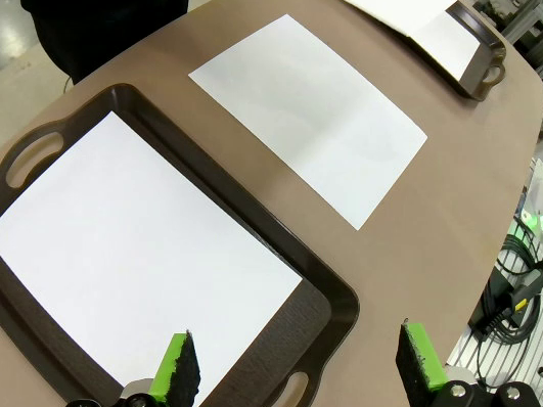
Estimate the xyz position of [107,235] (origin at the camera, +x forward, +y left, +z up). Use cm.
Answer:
(35.2, 16.7, -3.1)

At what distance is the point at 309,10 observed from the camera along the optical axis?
0.57m

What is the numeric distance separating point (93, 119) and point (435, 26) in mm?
685

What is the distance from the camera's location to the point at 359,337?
15.86 inches

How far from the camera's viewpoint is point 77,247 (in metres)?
0.34

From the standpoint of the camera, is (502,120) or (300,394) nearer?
(300,394)

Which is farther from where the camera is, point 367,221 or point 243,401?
point 367,221

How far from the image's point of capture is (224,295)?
370 mm

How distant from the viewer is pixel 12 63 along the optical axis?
53.08 inches

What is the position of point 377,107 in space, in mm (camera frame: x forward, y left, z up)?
(531, -159, 145)

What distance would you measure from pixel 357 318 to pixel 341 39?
43.1cm

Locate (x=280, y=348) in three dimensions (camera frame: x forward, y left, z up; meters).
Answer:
(0.367, -0.009, -0.151)

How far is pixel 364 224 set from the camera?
0.46 meters

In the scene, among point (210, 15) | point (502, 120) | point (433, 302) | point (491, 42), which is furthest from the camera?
point (491, 42)

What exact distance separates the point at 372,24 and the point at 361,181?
331 millimetres

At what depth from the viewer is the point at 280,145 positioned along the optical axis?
0.46m

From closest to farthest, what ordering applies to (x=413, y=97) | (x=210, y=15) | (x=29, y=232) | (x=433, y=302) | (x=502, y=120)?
(x=29, y=232)
(x=433, y=302)
(x=210, y=15)
(x=413, y=97)
(x=502, y=120)

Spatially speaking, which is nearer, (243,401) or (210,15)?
(243,401)

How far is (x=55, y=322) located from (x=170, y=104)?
280 millimetres

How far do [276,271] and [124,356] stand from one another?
0.18 m

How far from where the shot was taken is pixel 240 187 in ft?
1.36

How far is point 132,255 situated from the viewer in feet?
1.16

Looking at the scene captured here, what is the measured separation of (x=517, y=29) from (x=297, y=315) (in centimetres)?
237.3
